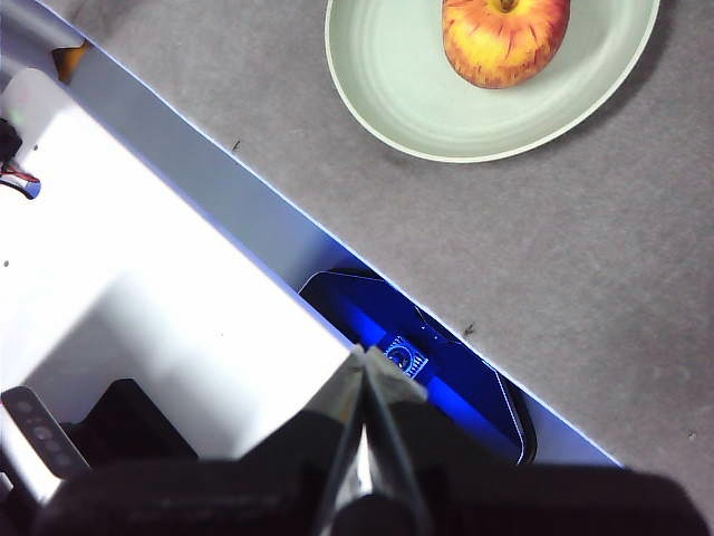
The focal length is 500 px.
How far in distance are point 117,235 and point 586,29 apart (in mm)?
373

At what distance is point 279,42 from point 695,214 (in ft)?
0.984

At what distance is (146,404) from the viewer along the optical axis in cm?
39.4

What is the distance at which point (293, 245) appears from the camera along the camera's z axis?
1.178 m

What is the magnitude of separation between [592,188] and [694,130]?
0.061m

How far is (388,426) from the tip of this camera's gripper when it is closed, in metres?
0.042

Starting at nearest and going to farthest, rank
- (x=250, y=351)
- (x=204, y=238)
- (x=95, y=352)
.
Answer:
(x=250, y=351)
(x=204, y=238)
(x=95, y=352)

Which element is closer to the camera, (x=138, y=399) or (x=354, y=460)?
(x=354, y=460)

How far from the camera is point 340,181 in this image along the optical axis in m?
0.349

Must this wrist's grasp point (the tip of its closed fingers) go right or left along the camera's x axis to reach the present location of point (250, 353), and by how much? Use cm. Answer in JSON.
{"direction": "left", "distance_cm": 8.3}

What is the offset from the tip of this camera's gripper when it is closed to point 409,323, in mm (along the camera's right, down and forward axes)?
(85, 84, 831)

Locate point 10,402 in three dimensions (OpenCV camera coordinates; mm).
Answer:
(-247, 95, 349)

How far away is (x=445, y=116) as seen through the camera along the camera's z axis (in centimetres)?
32.8

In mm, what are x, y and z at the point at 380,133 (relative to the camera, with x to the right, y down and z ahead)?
(10, -86, 326)

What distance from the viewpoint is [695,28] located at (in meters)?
0.290

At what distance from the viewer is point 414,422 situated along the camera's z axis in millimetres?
93

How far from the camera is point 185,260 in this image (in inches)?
15.30

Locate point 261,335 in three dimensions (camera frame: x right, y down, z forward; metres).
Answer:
(-0.075, 0.049, 0.359)

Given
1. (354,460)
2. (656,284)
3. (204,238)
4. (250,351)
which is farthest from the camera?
(204,238)

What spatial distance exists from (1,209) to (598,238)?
50.4 cm

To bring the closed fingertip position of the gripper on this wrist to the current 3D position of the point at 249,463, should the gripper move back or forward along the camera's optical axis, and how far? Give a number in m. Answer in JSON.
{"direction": "back", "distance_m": 0.076}

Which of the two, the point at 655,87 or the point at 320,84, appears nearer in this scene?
the point at 655,87

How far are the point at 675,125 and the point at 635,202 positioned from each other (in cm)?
4.9

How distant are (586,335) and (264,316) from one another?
0.210 metres

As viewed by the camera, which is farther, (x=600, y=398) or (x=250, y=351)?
(x=250, y=351)

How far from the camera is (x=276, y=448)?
8.2 centimetres

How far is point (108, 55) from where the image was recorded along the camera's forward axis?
1.402 ft
